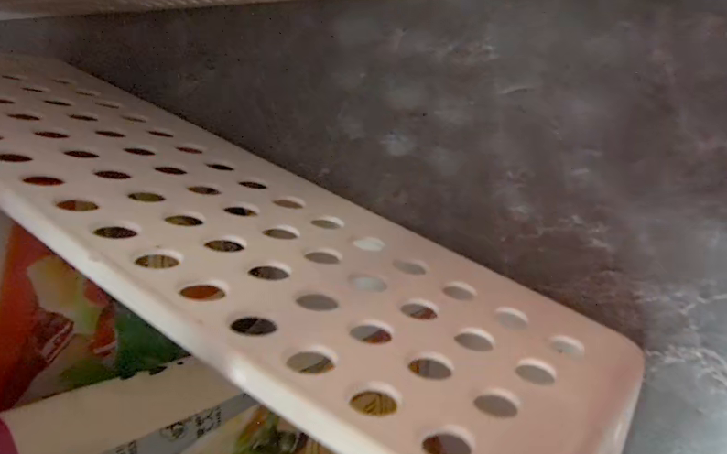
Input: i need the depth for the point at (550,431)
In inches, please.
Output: 3.9 inches
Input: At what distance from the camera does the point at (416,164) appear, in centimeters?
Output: 18.0 centimeters
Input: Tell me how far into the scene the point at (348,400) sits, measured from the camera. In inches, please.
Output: 4.0 inches
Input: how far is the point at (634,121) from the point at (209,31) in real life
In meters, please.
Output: 0.154 meters
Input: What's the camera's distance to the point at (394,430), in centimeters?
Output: 9.3 centimeters
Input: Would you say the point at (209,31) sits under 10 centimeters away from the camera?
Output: no
